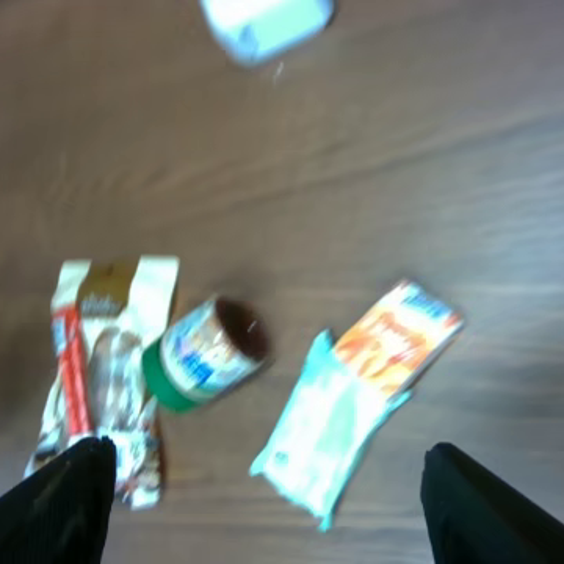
Along the tool's pointing axis, how far past the tip is the orange box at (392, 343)?
A. 1924 millimetres
B. 225 millimetres
C. 460 millimetres
D. 941 millimetres
-> B. 225 millimetres
How far the fingers are from the green-lidded jar?
A. 290 millimetres
B. 174 millimetres
-> A. 290 millimetres
Looking at the image, how far left or right of the fingertips is the orange box?
A. left 81 millimetres
B. right 81 millimetres
-> B. right 81 millimetres
